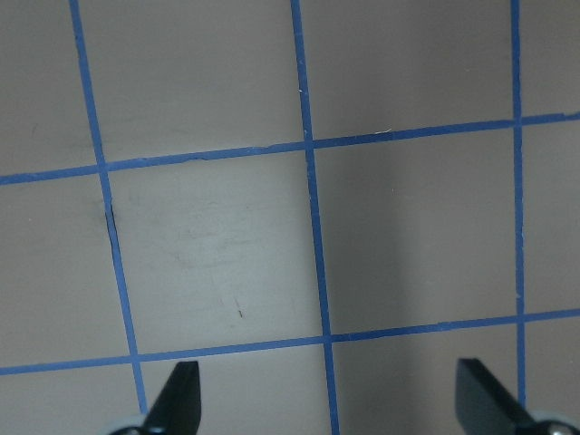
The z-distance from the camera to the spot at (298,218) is 49.8 centimetres.
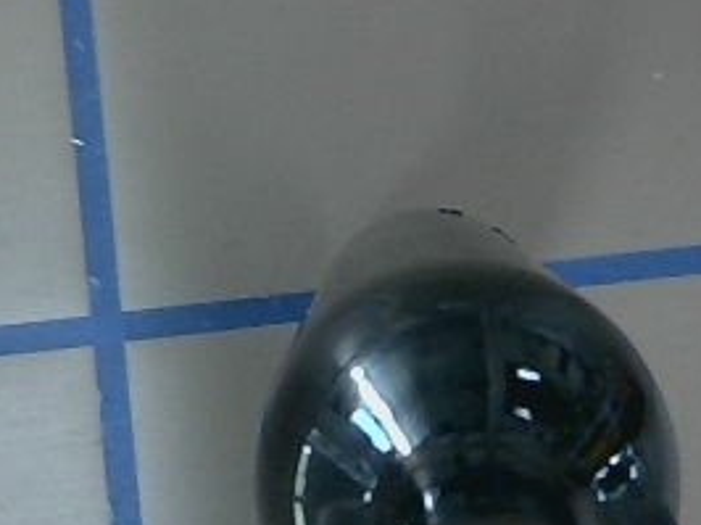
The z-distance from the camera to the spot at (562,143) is 40.1 centimetres.
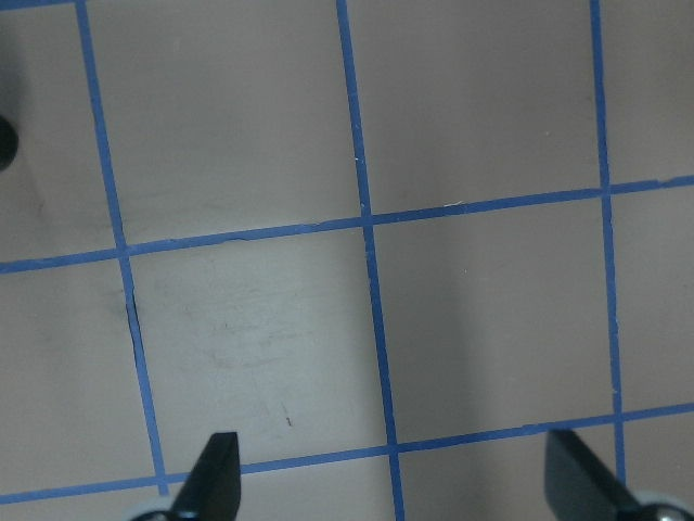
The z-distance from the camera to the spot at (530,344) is 51.7 centimetres.
